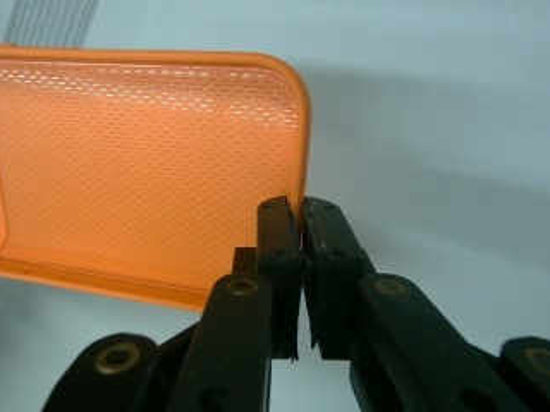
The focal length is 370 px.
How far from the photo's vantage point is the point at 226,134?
105 mm

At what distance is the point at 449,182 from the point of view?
0.149 metres

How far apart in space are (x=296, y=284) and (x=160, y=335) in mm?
152

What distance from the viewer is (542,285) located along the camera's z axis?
0.134m

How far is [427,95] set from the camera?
15.5 centimetres

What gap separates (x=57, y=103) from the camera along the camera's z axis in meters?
0.116

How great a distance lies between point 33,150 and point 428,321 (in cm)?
13.0

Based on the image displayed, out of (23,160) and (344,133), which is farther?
(344,133)

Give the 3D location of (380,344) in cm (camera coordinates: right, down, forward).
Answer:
(1.8, 2.3, 6.3)

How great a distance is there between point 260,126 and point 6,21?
0.984ft

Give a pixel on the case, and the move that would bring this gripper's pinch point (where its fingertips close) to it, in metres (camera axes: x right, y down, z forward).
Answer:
(133, 162), offset (-0.050, -0.022, 0.003)

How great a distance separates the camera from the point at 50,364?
0.235 meters

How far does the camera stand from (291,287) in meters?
0.074

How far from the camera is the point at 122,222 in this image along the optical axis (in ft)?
0.415

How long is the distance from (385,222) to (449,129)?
4.5 cm

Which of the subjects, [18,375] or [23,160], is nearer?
[23,160]

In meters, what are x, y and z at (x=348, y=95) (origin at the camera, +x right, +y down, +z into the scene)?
(0.033, -0.050, 0.169)

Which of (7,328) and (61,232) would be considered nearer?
(61,232)
